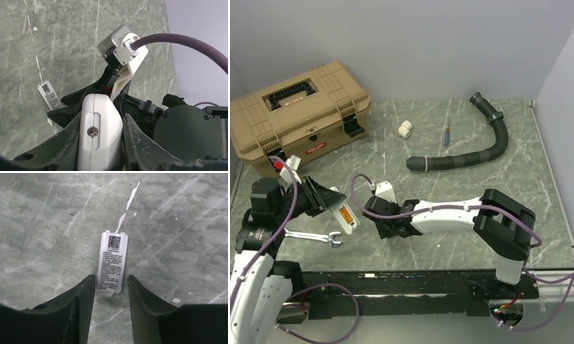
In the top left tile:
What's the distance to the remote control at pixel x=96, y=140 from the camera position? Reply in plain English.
The remote control at pixel x=96, y=140 sits 9.8 centimetres from the camera.
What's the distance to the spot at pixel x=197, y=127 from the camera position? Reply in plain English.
The spot at pixel x=197, y=127 sits 18.8 centimetres from the camera.
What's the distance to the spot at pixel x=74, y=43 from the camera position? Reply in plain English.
The spot at pixel x=74, y=43 sits 40.2 centimetres from the camera.
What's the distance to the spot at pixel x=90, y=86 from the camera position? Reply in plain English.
The spot at pixel x=90, y=86 sits 31.4 centimetres from the camera.
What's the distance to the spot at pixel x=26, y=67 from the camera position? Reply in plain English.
The spot at pixel x=26, y=67 sits 32.0 centimetres from the camera.
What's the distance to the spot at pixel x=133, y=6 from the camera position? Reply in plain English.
The spot at pixel x=133, y=6 sits 59.9 centimetres from the camera.
